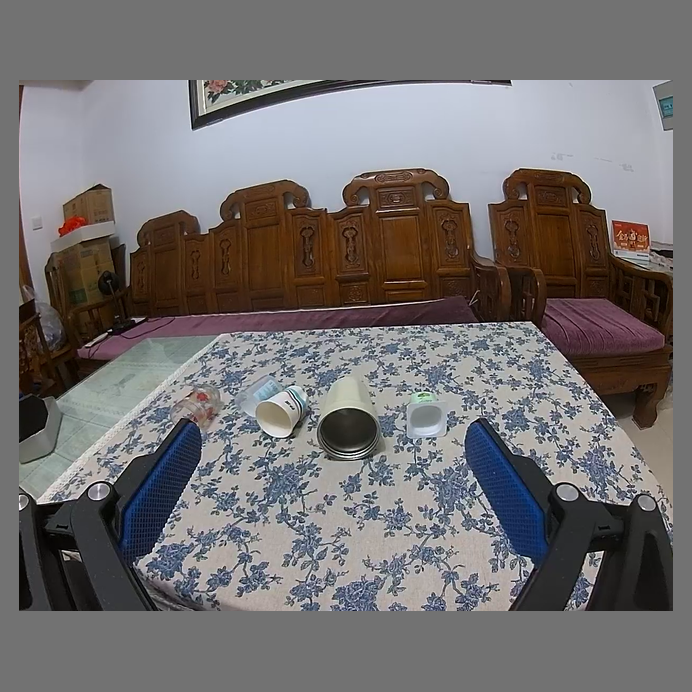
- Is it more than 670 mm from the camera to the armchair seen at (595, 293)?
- yes
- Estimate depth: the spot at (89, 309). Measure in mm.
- 1544 mm
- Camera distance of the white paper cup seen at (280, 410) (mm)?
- 512 mm
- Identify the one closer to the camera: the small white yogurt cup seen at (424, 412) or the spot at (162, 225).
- the small white yogurt cup seen at (424, 412)
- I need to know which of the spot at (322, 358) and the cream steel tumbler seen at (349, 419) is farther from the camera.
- the spot at (322, 358)
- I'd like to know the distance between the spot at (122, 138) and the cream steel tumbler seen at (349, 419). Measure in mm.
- 2490 mm
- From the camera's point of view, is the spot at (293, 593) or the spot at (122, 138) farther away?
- the spot at (122, 138)
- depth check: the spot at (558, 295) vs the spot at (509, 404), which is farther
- the spot at (558, 295)
